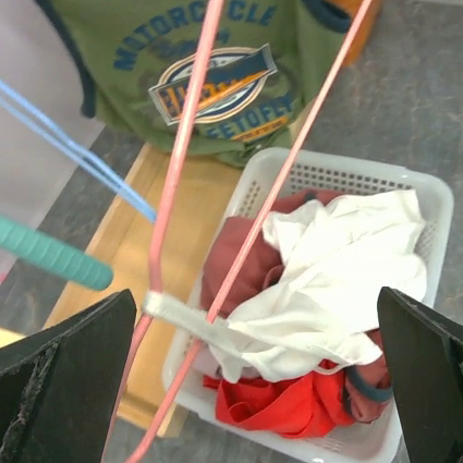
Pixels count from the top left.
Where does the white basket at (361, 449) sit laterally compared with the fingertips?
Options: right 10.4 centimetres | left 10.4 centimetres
right 10.4 centimetres

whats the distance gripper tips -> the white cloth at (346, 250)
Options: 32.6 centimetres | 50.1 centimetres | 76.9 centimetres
32.6 centimetres

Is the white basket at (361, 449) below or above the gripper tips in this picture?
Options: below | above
below

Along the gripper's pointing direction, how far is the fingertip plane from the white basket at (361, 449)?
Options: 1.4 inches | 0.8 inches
1.4 inches

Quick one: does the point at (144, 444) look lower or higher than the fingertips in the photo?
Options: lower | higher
lower

